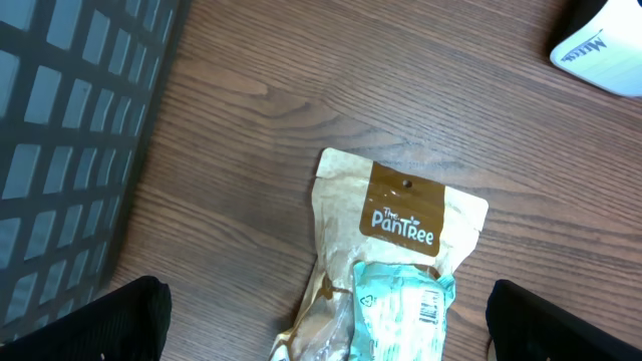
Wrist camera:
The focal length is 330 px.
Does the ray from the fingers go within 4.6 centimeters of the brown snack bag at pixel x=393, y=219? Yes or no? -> no
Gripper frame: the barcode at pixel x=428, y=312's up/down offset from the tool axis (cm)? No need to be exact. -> down by 12 centimeters
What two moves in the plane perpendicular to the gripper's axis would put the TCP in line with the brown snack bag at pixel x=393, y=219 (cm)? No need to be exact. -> right by 6 centimeters, down by 7 centimeters
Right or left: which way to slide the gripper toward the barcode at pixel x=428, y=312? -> right
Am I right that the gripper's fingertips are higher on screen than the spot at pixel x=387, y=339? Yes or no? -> yes
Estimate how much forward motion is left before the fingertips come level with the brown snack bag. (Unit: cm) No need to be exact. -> 15 centimeters
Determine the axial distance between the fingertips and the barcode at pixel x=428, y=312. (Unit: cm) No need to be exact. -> 10 centimeters
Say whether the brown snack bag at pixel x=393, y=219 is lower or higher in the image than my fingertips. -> higher
